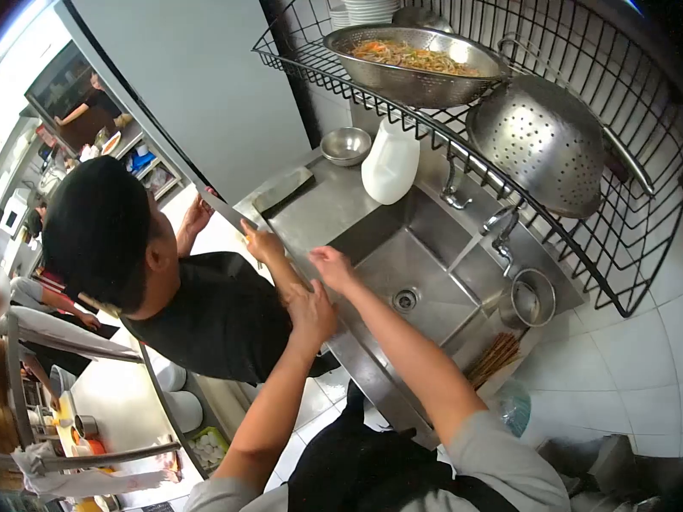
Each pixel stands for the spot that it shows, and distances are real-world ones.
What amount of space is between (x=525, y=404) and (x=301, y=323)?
908mm

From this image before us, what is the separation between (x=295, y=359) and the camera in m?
0.394

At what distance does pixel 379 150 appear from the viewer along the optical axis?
2.083 ft

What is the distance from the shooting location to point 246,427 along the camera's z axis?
0.321m

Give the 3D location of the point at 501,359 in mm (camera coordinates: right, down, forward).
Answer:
(413, 256, 536)

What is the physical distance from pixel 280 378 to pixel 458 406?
27.0 centimetres

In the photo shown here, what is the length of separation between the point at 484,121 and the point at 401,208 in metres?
0.731

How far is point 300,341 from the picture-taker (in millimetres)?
415

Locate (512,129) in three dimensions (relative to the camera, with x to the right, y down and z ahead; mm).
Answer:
(195, -146, 226)

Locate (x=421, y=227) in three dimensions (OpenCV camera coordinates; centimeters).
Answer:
(31.4, -11.4, 99.4)

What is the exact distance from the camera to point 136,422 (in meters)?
0.537

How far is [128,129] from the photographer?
1432mm

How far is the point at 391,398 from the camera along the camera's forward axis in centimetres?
57.5

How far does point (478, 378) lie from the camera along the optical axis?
1.716 feet

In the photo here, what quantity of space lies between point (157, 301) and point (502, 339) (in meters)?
0.763

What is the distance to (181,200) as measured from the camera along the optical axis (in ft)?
5.725
